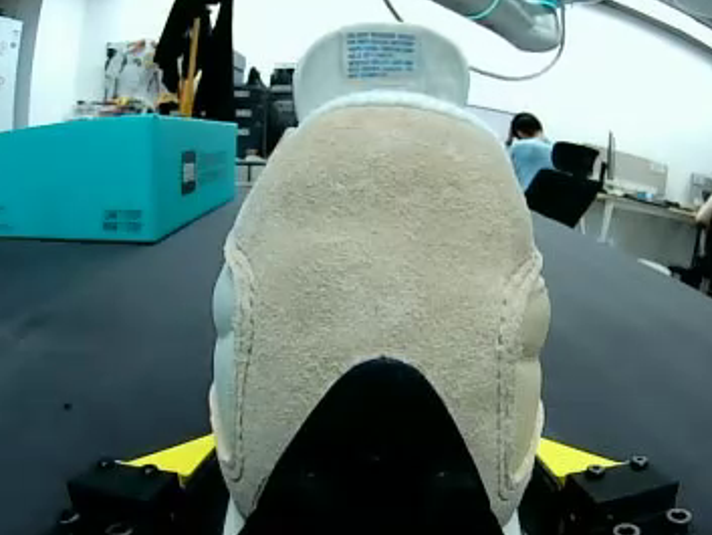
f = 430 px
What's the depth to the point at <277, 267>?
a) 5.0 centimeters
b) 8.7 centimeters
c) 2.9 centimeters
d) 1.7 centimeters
b) 8.7 centimeters

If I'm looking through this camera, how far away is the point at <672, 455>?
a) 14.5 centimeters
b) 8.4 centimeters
a) 14.5 centimeters

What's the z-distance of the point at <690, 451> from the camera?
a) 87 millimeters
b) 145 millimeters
b) 145 millimeters

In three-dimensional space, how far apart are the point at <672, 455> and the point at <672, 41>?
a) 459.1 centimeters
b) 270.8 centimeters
a) 459.1 centimeters

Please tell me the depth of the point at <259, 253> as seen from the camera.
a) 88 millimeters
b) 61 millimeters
a) 88 millimeters

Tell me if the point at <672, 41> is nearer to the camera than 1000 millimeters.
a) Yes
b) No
b) No

